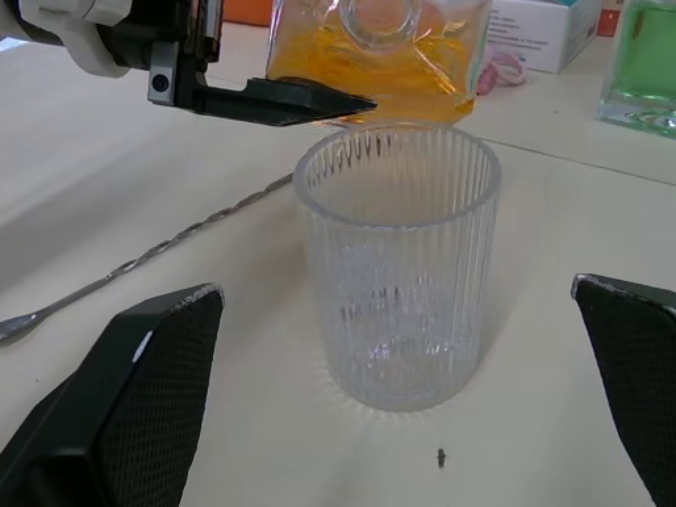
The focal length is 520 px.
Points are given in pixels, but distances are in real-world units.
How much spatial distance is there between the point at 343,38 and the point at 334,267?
0.102 metres

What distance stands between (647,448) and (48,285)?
0.283m

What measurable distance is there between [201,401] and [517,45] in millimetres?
432

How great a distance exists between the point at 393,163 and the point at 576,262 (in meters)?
0.121

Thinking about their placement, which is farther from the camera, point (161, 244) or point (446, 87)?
point (161, 244)

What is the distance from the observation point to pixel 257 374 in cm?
22.2

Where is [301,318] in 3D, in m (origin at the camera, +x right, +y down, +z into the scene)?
(-0.017, 0.031, 0.243)

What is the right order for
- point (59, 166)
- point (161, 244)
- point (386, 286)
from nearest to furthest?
point (386, 286), point (161, 244), point (59, 166)

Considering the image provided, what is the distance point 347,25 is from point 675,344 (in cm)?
17.9

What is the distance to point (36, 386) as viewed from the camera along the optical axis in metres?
0.224

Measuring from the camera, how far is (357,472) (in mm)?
185

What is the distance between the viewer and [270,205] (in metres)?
0.315

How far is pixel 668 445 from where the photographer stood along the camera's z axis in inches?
2.89

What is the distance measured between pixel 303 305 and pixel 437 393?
0.267 ft

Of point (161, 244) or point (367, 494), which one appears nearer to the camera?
point (367, 494)

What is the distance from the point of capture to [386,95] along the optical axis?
0.730 ft

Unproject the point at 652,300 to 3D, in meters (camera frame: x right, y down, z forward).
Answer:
(0.049, 0.007, 0.078)

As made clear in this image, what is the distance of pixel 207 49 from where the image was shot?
22.4 cm

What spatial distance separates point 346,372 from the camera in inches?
7.92

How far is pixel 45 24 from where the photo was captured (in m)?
0.186

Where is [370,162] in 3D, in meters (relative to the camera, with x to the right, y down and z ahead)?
(0.012, -0.034, 0.194)

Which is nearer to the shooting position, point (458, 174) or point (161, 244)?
point (458, 174)

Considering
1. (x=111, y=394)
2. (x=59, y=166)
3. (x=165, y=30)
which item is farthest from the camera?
(x=59, y=166)
